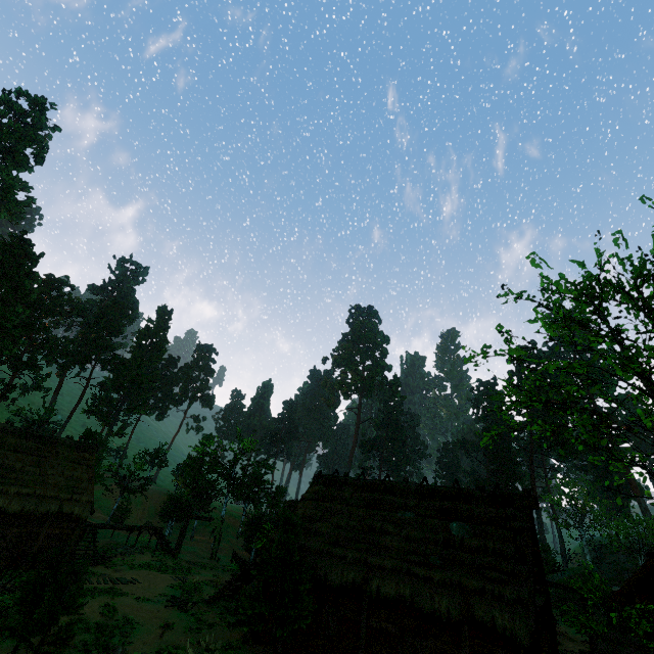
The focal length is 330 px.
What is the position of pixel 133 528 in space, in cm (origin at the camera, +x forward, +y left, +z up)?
(2845, 1685, -1756)

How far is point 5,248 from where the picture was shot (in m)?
42.6

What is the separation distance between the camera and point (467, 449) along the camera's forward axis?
7006cm

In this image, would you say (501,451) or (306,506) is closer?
(306,506)

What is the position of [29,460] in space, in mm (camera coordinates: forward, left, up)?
(22891, 20852, -9335)

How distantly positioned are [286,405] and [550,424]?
68.6 metres

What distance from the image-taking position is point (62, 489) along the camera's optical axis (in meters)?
23.2

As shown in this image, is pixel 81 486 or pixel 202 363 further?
pixel 202 363

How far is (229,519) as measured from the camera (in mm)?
57312

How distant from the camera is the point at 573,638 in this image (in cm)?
2770

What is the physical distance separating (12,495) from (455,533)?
26.3 m

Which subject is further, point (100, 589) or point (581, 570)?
point (581, 570)

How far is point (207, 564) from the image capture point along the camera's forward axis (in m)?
31.0

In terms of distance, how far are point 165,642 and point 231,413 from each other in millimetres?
63423

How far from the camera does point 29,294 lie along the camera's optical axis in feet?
144

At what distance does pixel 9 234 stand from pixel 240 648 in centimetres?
5430

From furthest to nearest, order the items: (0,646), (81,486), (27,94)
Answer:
1. (27,94)
2. (81,486)
3. (0,646)

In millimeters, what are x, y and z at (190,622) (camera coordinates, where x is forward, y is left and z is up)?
(16703, 6968, -15111)

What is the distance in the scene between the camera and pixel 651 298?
10336 mm

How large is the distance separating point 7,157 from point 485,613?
84.7 metres

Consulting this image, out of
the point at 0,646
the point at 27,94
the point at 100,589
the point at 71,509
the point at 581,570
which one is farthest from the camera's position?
the point at 27,94

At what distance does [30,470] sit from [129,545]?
11635 millimetres

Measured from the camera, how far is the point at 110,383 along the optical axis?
5797 centimetres
